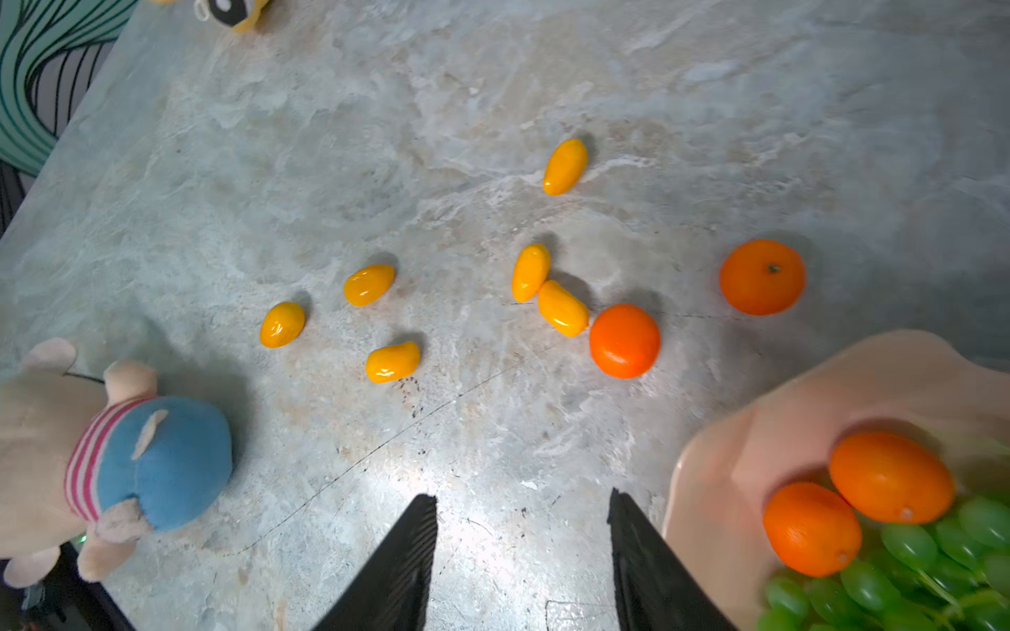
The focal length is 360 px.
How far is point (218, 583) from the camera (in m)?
0.278
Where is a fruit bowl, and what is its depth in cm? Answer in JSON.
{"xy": [899, 382], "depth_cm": 16.7}
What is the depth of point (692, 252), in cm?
23.6
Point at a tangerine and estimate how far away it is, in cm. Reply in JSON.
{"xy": [763, 274], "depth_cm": 20.0}
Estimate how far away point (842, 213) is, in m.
0.221
